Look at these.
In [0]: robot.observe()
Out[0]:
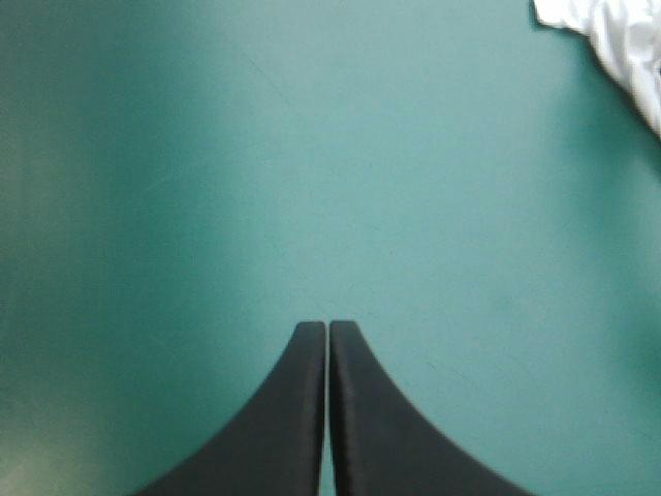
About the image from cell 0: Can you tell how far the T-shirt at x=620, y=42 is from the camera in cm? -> 53.8 cm
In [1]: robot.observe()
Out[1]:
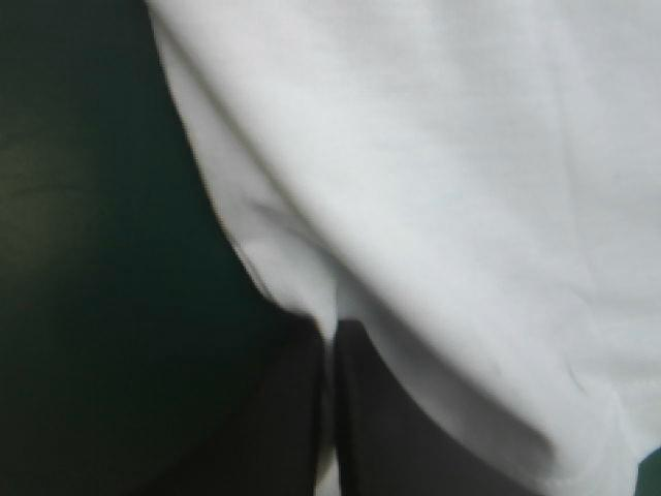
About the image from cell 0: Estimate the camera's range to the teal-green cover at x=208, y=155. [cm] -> 45.1 cm
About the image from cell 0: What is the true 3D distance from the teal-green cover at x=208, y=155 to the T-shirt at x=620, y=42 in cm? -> 43.9 cm
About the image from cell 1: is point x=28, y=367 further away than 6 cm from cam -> Yes
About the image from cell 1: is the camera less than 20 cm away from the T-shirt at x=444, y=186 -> Yes
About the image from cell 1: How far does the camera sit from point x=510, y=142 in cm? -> 11.0 cm
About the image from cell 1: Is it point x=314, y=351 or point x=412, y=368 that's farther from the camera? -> Point x=412, y=368
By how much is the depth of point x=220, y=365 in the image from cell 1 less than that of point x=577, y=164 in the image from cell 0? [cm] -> 37.2 cm
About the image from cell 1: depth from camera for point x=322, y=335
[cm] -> 10.8 cm
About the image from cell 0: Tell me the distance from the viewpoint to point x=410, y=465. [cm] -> 6.4 cm
